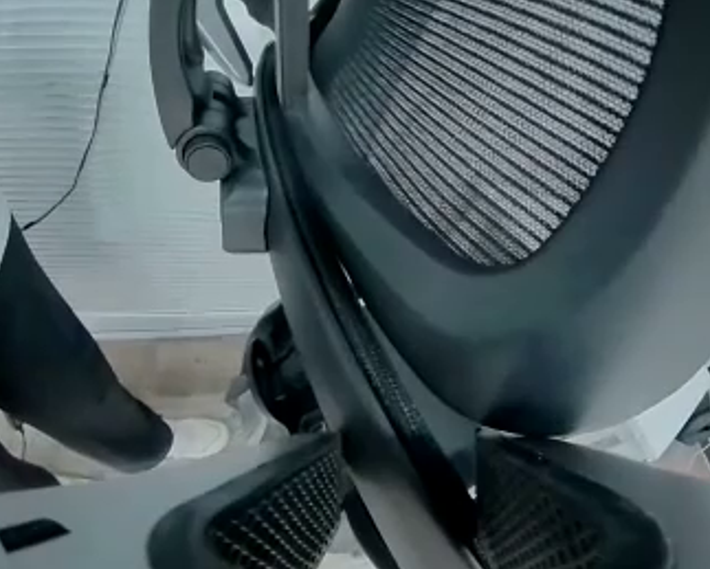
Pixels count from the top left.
Question: How far away does pixel (220, 319) sit from the point where this was shot? Answer in centimetres. A rough figure will do. Say it as you would aloud.
Answer: one hundred eighteen centimetres

Question: Is pixel (212, 317) in excess of 50 centimetres from the lens?
Answer: yes

Question: Along the viewing direction, how far away is pixel (293, 400)? Answer in centimetres. A rough figure will do. Say it as you would aloud.
Answer: forty-one centimetres

Question: Depth of pixel (234, 269) from the viewer? Answer in centimetres. A rough figure will do. Say it as you would aloud.
Answer: one hundred twelve centimetres

Question: In this picture, how far from the camera is pixel (684, 436)? Answer in centimetres. A rough figure will do. Say it as you would aloud.
Answer: one hundred eleven centimetres

Question: Who's farther from the camera here, pixel (640, 436) or pixel (183, 242)?
Answer: pixel (183, 242)

Question: How far apart, point to point, are pixel (220, 319) and pixel (640, 436)? Answer in centimetres. A rough figure will do. Say it as you would aloud.
Answer: one hundred twenty-six centimetres

Question: Straight-line distance, pixel (212, 317) to pixel (234, 269)? Answer in centimetres. A rough figure will do. Say it as you would aloud.
Answer: twenty centimetres

